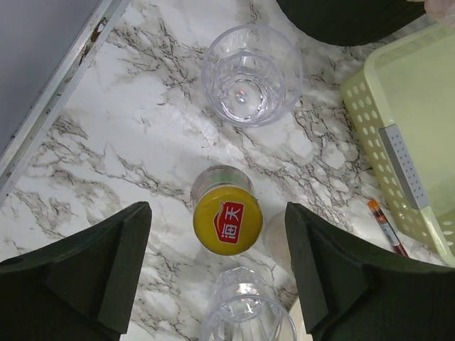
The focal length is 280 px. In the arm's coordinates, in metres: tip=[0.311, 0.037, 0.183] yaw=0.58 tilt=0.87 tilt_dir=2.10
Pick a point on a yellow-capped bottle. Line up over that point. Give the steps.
Yellow-capped bottle: pixel (227, 222)
Spot straight below the gripper: (217, 209)
Gap right in the image: about 0.005 m
Gap up in the image: about -0.003 m
Image right, in the arm's axes = (cos(yaw), sin(yaw)) = (cos(0.58), sin(0.58)) = (0.836, 0.548)
Image up, in the arm's axes = (-sin(yaw), cos(yaw)) = (-0.548, 0.836)
Move = gap right * image right + gap up * image up = 0.005 * (0.836, 0.548) + (-0.003) * (-0.548, 0.836) = (0.006, 0.000) m
New position = tip + move = (0.311, 0.037) + (0.006, 0.000) = (0.317, 0.037) m
Length of the move = sqrt(0.006^2 + 0.000^2) = 0.006 m
Lined up before the move (within 0.02 m)? 0.006 < 0.02, so yes
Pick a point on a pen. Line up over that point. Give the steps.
Pen: pixel (384, 226)
Spot straight below the gripper: (217, 209)
Gap right in the image: about 0.199 m
Gap up in the image: about -0.042 m
Image right, in the arm's axes = (cos(yaw), sin(yaw)) = (cos(0.58), sin(0.58)) = (0.836, 0.548)
Image up, in the arm's axes = (-sin(yaw), cos(yaw)) = (-0.548, 0.836)
Move = gap right * image right + gap up * image up = 0.199 * (0.836, 0.548) + (-0.042) * (-0.548, 0.836) = (0.189, 0.074) m
New position = tip + move = (0.311, 0.037) + (0.189, 0.074) = (0.500, 0.111) m
Length of the move = sqrt(0.189^2 + 0.074^2) = 0.203 m
Lined up before the move (within 0.02 m)? 0.203 >= 0.02, so no
